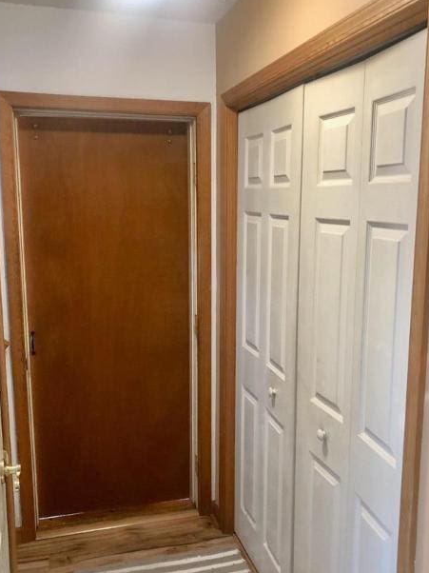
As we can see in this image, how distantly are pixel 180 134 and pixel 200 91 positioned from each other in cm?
22

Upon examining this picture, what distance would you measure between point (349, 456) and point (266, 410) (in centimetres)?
63

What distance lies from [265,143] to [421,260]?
3.48 ft

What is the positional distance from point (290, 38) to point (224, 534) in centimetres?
214

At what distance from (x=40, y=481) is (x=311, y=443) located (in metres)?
1.55

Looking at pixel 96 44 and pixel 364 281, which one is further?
pixel 96 44

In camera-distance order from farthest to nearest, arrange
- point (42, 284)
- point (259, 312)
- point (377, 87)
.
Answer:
point (42, 284) > point (259, 312) > point (377, 87)

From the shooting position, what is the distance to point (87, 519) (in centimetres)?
277

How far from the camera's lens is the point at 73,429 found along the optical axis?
2.72 meters

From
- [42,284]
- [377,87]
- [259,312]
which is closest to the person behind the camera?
[377,87]

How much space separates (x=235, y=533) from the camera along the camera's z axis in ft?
8.59

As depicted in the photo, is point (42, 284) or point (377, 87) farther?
point (42, 284)

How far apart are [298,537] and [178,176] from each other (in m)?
1.63

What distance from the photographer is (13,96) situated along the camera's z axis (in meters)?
2.30

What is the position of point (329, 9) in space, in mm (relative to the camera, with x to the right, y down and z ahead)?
(304, -727, 1487)

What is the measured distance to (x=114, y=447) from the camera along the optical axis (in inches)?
109

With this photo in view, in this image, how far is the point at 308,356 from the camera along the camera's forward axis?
1772mm

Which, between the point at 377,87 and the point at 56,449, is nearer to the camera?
the point at 377,87

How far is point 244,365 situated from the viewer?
237 cm

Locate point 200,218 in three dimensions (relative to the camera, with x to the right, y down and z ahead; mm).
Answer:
(-64, -309, 2566)

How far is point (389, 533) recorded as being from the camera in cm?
136

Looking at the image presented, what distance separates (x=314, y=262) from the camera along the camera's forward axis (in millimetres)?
1715

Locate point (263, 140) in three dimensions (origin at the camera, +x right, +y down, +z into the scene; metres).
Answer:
(0.18, -0.53, 2.07)
